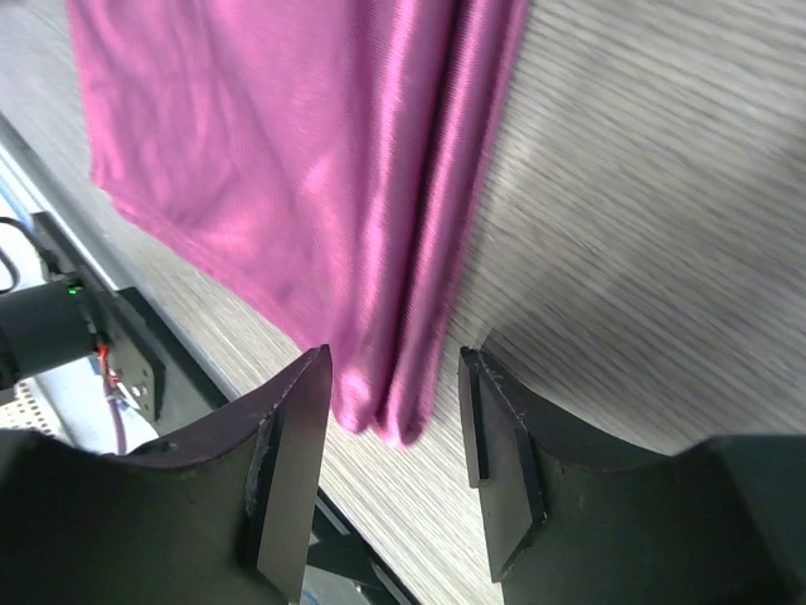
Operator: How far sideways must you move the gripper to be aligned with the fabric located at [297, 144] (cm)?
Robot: left 4 cm
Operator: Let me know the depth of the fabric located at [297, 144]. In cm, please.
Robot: ~17 cm
